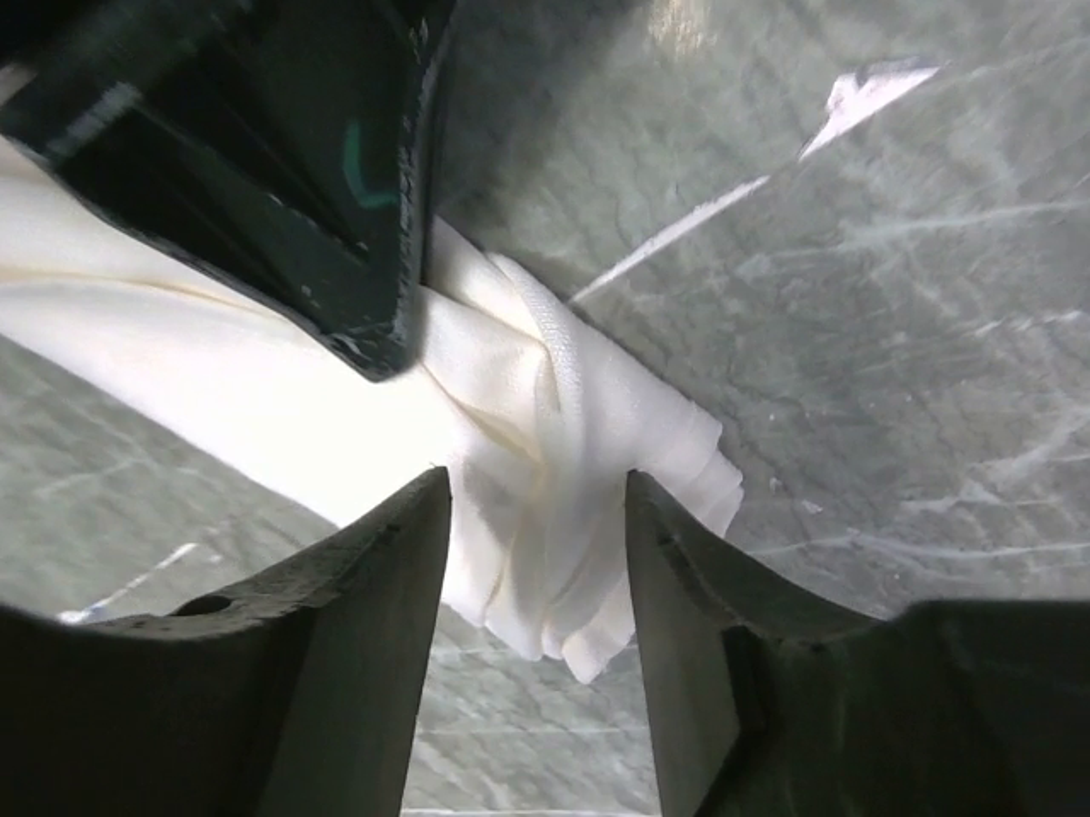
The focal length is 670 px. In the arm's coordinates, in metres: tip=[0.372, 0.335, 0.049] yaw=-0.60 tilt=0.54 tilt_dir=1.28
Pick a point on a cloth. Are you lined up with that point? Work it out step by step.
Cloth: at (535, 409)
Where the gripper would land: (548, 457)
Offset right in the image ≈ -0.004 m
Offset up in the image ≈ 0.011 m
Image right, in the arm's axes = (cos(yaw), sin(yaw)) = (cos(-0.60), sin(-0.60)) = (0.825, -0.565)
Image up, in the arm's axes = (-sin(yaw), cos(yaw)) = (0.565, 0.825)
Move = offset right × image right + offset up × image up = -0.004 × (0.825, -0.565) + 0.011 × (0.565, 0.825) = (0.003, 0.011) m
New position = tip + move = (0.372, 0.335) + (0.003, 0.011) = (0.375, 0.346) m
Distance to move = √(0.003² + 0.011²) = 0.011 m
Lined up (within 0.02 m)? 0.011 < 0.02, so yes
